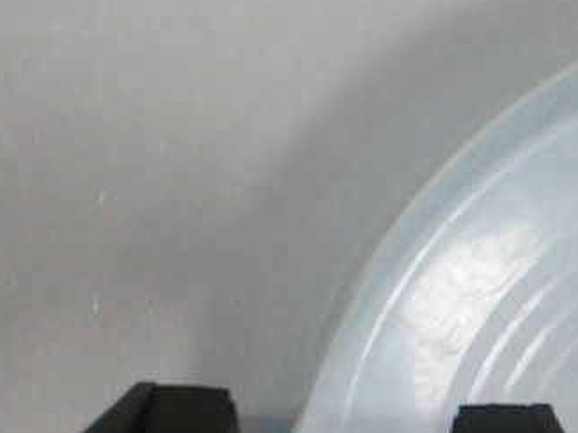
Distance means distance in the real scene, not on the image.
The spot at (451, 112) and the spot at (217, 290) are two inches apart.
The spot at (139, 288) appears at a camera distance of six inches.
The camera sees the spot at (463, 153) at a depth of six inches.
